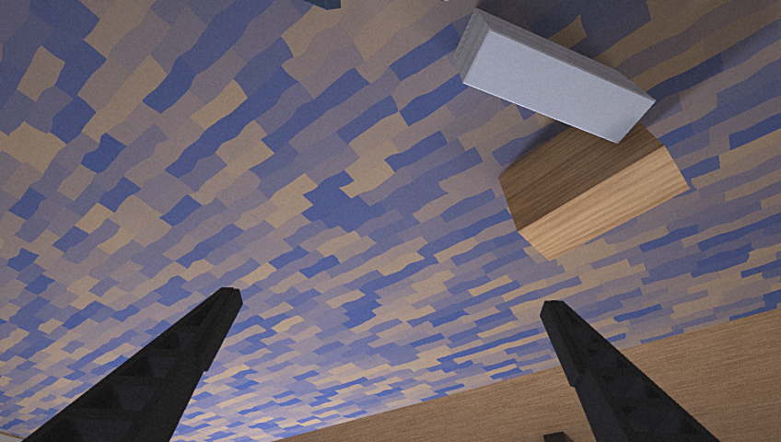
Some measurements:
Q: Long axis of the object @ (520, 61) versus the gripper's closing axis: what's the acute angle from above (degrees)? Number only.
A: 19
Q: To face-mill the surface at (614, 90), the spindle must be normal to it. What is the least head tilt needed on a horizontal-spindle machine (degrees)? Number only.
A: 89
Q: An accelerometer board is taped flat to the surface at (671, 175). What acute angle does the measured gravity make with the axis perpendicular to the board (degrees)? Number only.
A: 0
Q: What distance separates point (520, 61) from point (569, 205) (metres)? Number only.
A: 0.11
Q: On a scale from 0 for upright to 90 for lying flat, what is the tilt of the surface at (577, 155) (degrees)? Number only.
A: 0
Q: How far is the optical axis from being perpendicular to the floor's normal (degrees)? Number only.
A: 48
